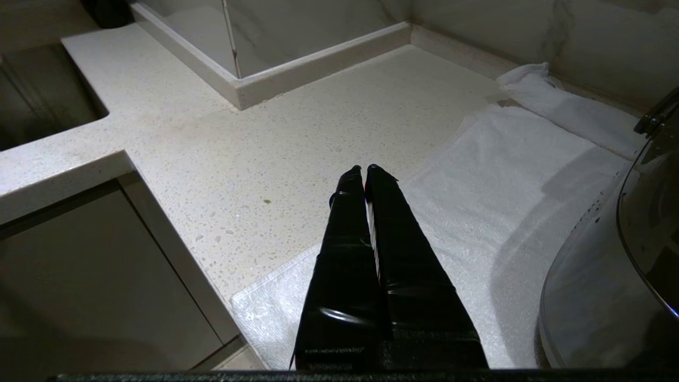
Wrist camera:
Report the depth value at pixel (235, 42). Report lengths in cm.
Answer: 49.2 centimetres
How far away does pixel (640, 20) sit from the point where this was shot, in cm?
Answer: 44.6 centimetres
How far does pixel (477, 201) lie from the point of view of this shot, in cm?
Answer: 40.5 centimetres
Which one is farther, camera-wise: pixel (654, 68) or pixel (571, 227)?
Answer: pixel (654, 68)
Pixel (449, 149): less than 30 centimetres from camera? Yes or no?
Answer: no
